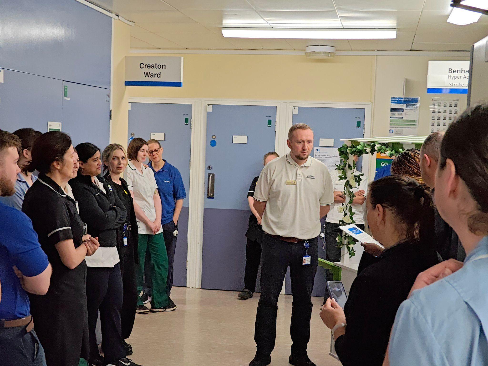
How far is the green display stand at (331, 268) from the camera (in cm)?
403.5
